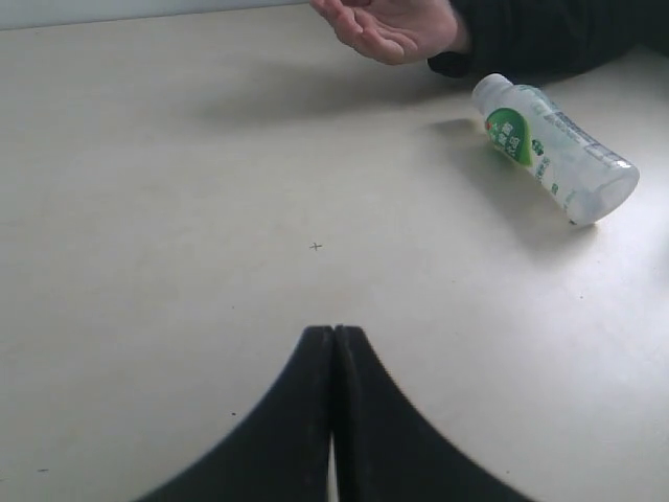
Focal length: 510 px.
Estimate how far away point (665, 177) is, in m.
0.536
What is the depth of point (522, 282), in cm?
39.3
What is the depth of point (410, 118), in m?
0.534
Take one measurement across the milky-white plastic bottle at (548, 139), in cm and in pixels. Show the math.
Physical size ≈ 17.6 cm
Endpoints: (487, 78), (616, 207)
Apparent size = √((616 - 487)² + (207 - 78)²) = 182 px
